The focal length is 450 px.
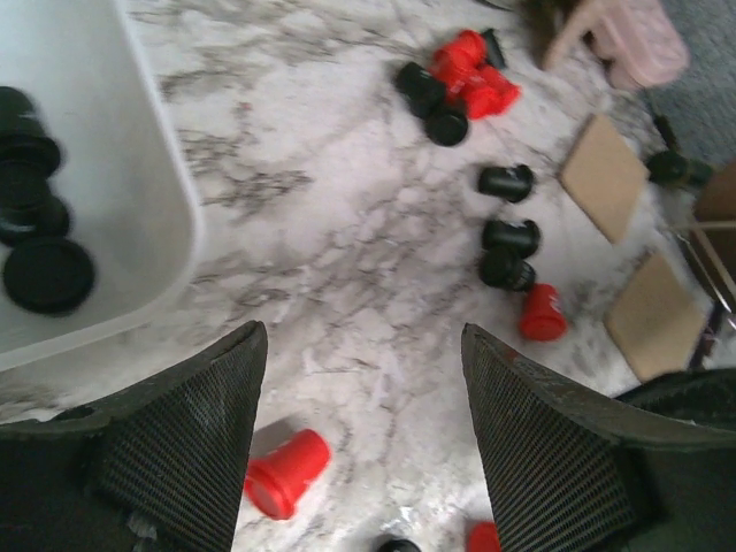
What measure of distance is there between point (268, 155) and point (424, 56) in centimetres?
21.4

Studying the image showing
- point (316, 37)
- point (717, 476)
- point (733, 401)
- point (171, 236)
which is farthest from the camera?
point (316, 37)

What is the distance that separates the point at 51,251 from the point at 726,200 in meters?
0.62

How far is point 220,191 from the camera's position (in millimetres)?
293

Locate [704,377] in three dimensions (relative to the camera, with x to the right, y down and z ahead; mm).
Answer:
(161, 48, 213)

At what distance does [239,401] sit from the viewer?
0.12 metres

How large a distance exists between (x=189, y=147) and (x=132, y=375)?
0.484 feet

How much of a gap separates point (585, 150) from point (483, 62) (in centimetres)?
16.1

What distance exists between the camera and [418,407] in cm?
31.3

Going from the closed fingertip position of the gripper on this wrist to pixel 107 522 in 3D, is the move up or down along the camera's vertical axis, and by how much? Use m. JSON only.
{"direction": "down", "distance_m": 0.018}

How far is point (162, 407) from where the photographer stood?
0.08 m

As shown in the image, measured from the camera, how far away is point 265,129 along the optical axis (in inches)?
12.74

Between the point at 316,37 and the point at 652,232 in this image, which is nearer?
the point at 316,37

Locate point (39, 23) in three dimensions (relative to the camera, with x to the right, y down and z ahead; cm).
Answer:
(-19.4, -15.0, 26.4)

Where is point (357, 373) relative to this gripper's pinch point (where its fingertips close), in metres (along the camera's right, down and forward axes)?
(-0.001, 0.045, 0.150)

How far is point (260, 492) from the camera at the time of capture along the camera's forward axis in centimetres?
22.8

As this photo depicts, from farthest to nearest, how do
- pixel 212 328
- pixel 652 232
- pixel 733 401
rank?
pixel 652 232
pixel 212 328
pixel 733 401

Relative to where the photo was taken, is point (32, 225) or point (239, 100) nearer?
point (32, 225)

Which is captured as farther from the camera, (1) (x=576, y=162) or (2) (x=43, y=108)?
(1) (x=576, y=162)

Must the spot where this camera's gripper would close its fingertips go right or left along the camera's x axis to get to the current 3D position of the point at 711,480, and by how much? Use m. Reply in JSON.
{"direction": "right", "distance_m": 0.040}

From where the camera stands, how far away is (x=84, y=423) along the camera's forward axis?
68mm

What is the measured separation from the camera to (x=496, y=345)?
117mm

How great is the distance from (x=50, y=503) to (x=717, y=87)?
33.14 inches

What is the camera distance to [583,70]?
0.58 metres

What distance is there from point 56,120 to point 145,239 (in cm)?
8.5

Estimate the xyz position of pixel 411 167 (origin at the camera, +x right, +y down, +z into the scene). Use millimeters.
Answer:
(37, -93, 380)

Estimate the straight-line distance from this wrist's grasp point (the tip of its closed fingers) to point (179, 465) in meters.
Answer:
0.07
